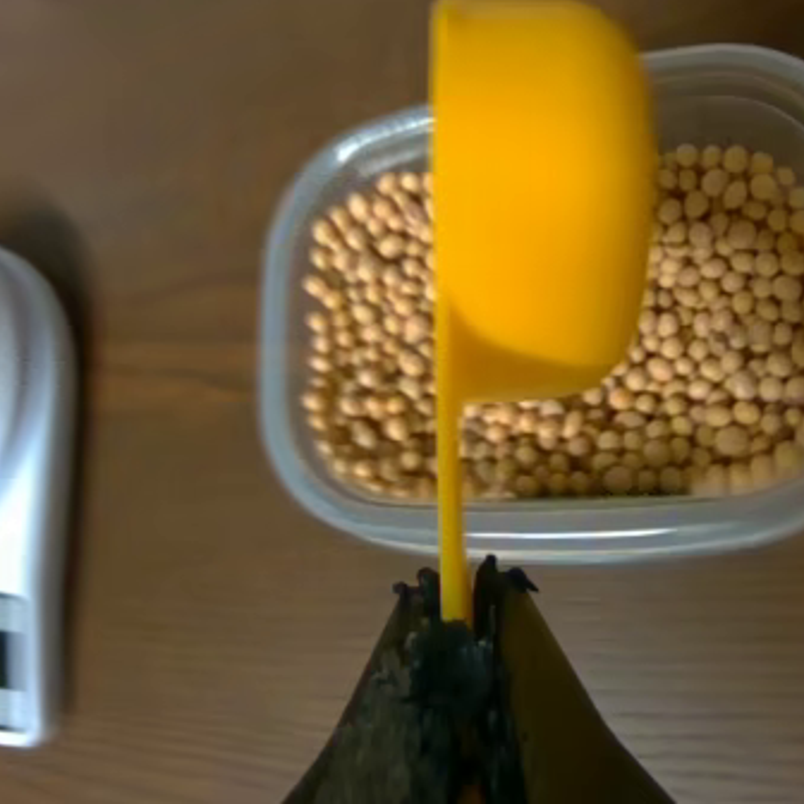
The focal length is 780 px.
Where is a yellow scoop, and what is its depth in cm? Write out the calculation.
Position in the image: (539, 89)
Endpoints: (437, 307), (640, 304)
Apparent size = √((640 − 437)² + (307 − 304)²) = 203 px
Physical size ≈ 2.9 cm
Depth = focal length × physical size ÷ apparent size = 780 × 2.9 ÷ 203 = 11.1 cm
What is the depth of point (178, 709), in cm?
30.0
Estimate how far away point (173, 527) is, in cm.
31.6
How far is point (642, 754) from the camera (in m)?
0.229
